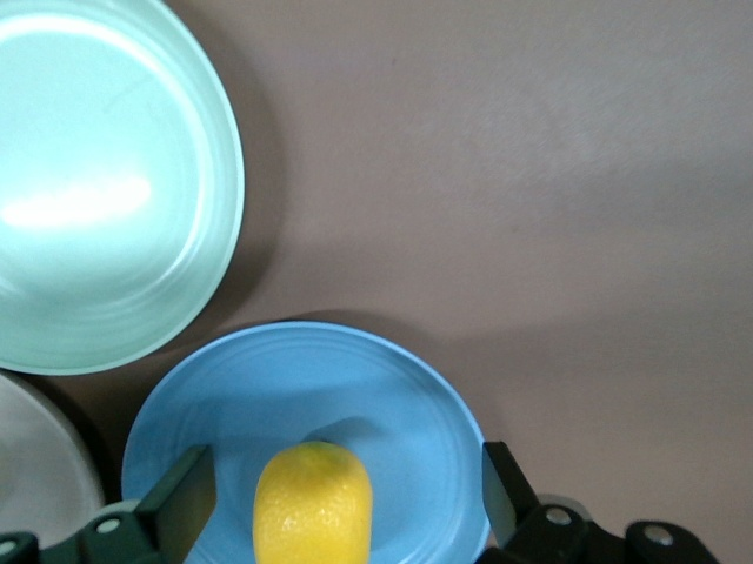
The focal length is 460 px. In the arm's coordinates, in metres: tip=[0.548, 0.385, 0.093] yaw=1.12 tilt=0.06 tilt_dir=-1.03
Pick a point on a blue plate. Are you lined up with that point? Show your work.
Blue plate: pixel (401, 400)
Going straight down, the gripper lands at: (361, 376)
Offset right in the picture ≈ 0.021 m
Offset up in the picture ≈ -0.013 m
Picture right, in the arm's axes = (cos(yaw), sin(yaw)) = (cos(1.12), sin(1.12)) = (0.436, 0.900)
Picture up, in the arm's axes = (-sin(yaw), cos(yaw)) = (-0.900, 0.436)
Move = offset right · picture right + offset up · picture up = 0.021 · (0.436, 0.900) + (-0.013) · (-0.900, 0.436) = (0.021, 0.013) m
Goal = tip + move = (0.548, 0.385) + (0.021, 0.013) = (0.569, 0.398) m
Distance to move = √(0.021² + 0.013²) = 0.025 m
Lined up (within 0.02 m)? 0.025 ≥ 0.02, so no
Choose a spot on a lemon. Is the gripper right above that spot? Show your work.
Lemon: pixel (313, 502)
Going straight down, the gripper lands at: (361, 376)
Offset right in the picture ≈ -0.020 m
Offset up in the picture ≈ -0.044 m
Picture right, in the arm's axes = (cos(yaw), sin(yaw)) = (cos(1.12), sin(1.12)) = (0.436, 0.900)
Picture up, in the arm's axes = (-sin(yaw), cos(yaw)) = (-0.900, 0.436)
Move = offset right · picture right + offset up · picture up = -0.020 · (0.436, 0.900) + (-0.044) · (-0.900, 0.436) = (0.031, -0.037) m
Goal = tip + move = (0.548, 0.385) + (0.031, -0.037) = (0.579, 0.348) m
Distance to move = √(0.031² + (-0.037)²) = 0.048 m
Lined up (within 0.02 m)? 0.048 ≥ 0.02, so no
